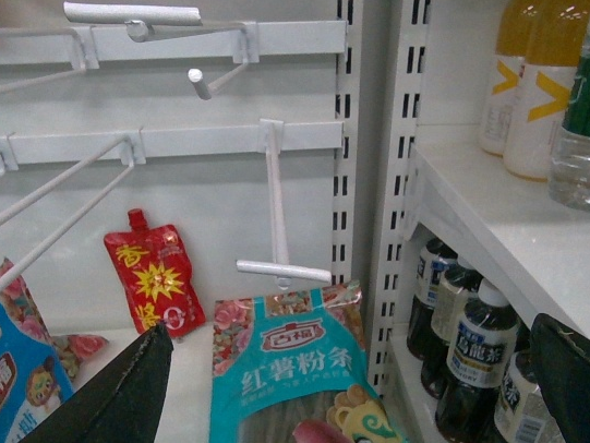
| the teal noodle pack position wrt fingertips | Left by 2 cm, down by 29 cm, forward by 21 cm. |
